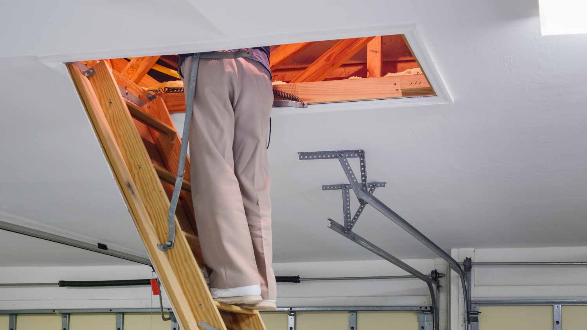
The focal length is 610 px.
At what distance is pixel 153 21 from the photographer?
84.7 inches

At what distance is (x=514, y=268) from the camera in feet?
18.9

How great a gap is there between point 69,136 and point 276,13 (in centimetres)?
188

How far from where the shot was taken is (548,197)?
4281mm

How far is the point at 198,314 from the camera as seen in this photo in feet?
7.72

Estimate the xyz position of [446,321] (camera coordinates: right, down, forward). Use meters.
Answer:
(1.49, 1.52, 5.93)

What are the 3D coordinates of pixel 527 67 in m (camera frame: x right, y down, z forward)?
(1.00, -0.42, 2.61)

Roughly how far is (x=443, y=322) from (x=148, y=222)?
424 cm

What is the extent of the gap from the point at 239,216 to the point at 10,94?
1343 mm

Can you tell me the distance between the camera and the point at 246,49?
8.67 feet

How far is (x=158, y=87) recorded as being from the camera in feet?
11.2

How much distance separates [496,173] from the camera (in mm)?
3896

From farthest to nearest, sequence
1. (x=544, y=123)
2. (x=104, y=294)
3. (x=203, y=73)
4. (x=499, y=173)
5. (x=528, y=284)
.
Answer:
(x=104, y=294) > (x=528, y=284) > (x=499, y=173) > (x=544, y=123) > (x=203, y=73)

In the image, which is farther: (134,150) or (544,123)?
(544,123)

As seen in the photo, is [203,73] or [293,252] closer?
[203,73]

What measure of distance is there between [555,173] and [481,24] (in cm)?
191

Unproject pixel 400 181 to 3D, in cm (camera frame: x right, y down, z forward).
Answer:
(73, 11, 413)

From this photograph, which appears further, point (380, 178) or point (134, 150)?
point (380, 178)

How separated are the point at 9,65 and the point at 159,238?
987 millimetres

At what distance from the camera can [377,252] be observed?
4.67m

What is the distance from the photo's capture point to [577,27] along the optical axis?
2.19m

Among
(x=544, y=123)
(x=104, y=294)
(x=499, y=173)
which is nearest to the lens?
(x=544, y=123)

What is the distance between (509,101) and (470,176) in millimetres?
1090
